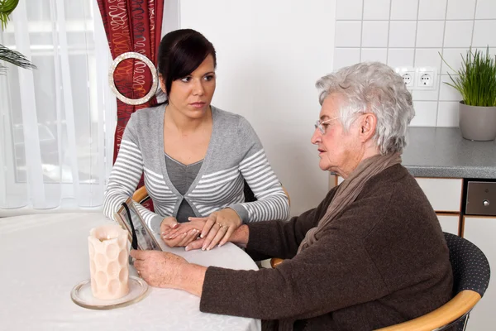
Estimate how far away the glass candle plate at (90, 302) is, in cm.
126.4
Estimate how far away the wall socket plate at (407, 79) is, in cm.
272.9
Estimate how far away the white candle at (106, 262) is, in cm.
124.5
